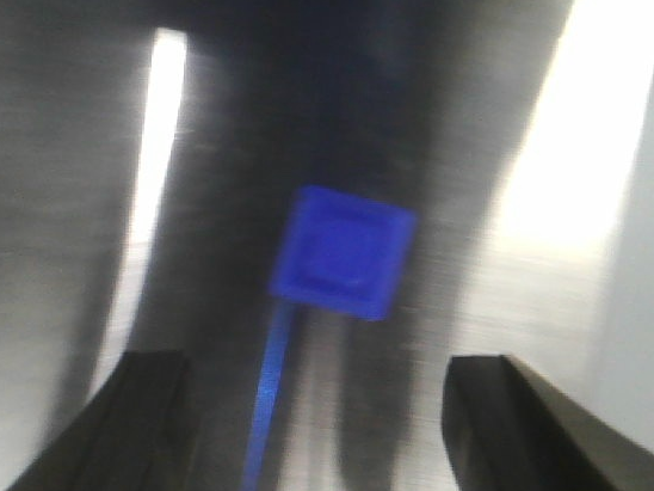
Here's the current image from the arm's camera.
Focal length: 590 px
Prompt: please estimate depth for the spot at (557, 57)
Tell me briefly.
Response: Looks like 301 millimetres.

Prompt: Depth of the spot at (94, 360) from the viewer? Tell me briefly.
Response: About 279 millimetres.

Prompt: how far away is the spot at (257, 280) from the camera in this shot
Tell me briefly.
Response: I'd say 285 millimetres.

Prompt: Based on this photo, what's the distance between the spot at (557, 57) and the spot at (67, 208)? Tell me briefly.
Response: It's about 254 millimetres.

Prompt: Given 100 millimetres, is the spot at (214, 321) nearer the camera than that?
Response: No

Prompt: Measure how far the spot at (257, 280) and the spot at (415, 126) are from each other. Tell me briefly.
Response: They're about 110 millimetres apart.

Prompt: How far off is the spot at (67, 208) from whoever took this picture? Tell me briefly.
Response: The camera is 283 millimetres from the spot at (67, 208).

